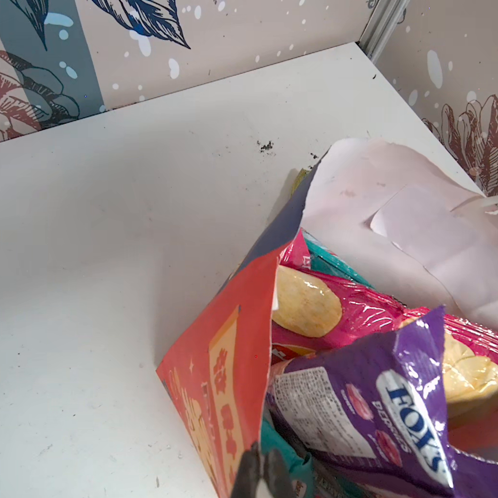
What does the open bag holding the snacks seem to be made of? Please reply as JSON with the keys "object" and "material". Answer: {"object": "open bag", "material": "paper"}
With a tolerance of 20 millimeters, is the gripper pointed at the teal packet at <326, 261>? (Y/N) Answer: N.
What's the forward offset of the pink chip bag at <374, 308> from the fingertips along the tool axis? Answer: 103 millimeters.
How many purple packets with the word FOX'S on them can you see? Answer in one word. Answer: One
In this wrist-cam shot, is the pink chip bag at <374, 308> on the left or the right side of the fingers? Answer: Right.
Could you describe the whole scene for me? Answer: An open bag with a red and orange printed side sits on a white surface, filled with shiny snack packets in purple, pink and teal. Behind it are walls patterned with flowers, leaves and pale spots. There are a few small dark specks on the white surface near the bag.
